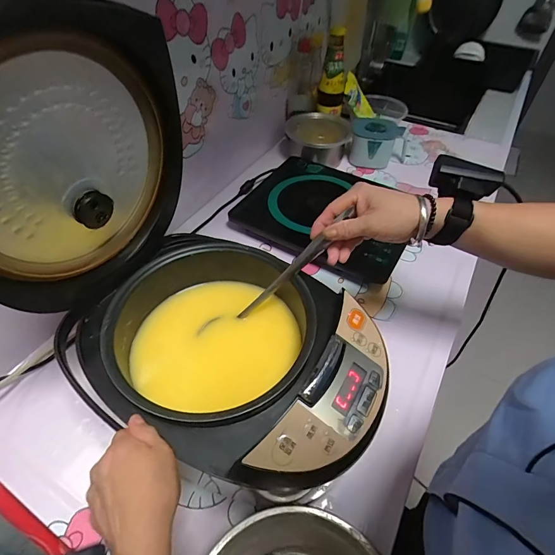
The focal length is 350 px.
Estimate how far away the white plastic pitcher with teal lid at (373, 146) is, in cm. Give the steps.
Endpoints: (351, 129), (405, 129)
Real size ≈ 13.9 cm
Size in pixels = 405 - 351 = 54 px
Distance = focal length × real size / size in pixels = 350 × 13.9 / 54 = 90.1 cm
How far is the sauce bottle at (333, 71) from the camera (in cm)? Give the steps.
Endpoints: (339, 26), (327, 113)
Real size ≈ 21.8 cm
Size in pixels = √((339 - 327)² + (113 - 26)²) = 88 px
Distance = focal length × real size / size in pixels = 350 × 21.8 / 88 = 86.7 cm
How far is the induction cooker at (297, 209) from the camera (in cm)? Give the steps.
Endpoints: (255, 187), (402, 252)
Real size ≈ 34.4 cm
Size in pixels = √((402 - 255)² + (252 - 187)²) = 161 px
Distance = focal length × real size / size in pixels = 350 × 34.4 / 161 = 74.8 cm
